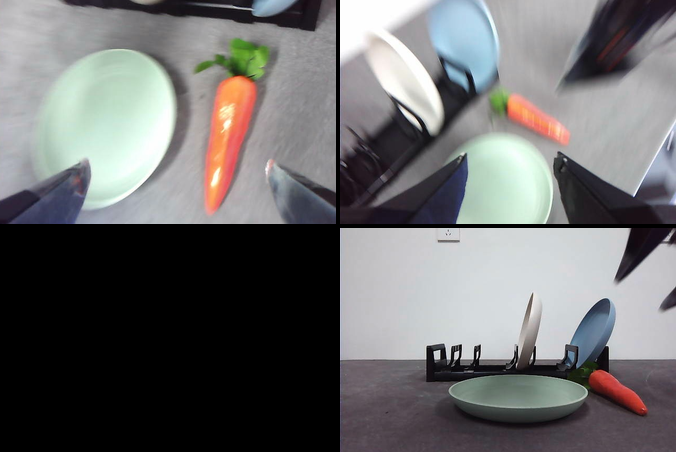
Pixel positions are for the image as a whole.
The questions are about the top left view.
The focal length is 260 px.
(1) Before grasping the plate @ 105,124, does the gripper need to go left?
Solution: yes
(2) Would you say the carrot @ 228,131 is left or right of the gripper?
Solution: right
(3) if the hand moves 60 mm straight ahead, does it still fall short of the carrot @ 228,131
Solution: yes
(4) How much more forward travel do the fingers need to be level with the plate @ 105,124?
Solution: 202 mm
